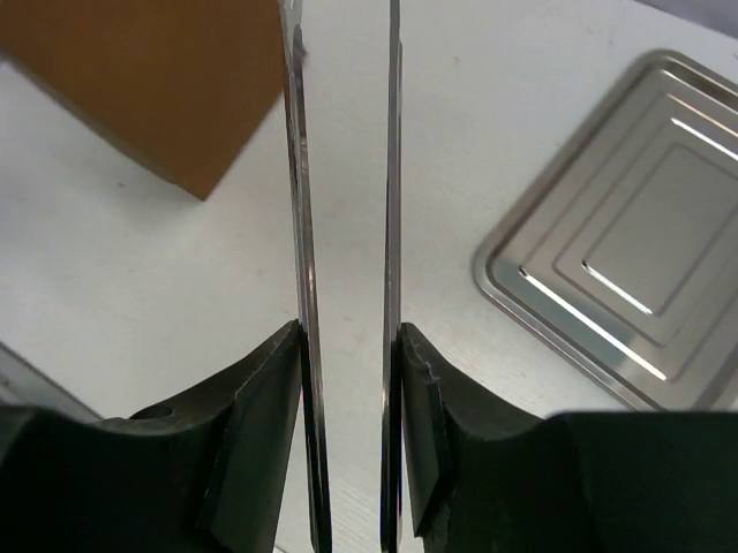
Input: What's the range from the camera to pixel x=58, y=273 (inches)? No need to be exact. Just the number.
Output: 19
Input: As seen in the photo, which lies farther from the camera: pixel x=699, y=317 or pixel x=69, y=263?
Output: pixel x=69, y=263
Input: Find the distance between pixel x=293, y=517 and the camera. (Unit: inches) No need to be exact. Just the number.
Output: 16
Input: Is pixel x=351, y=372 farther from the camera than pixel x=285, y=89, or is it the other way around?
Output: pixel x=285, y=89
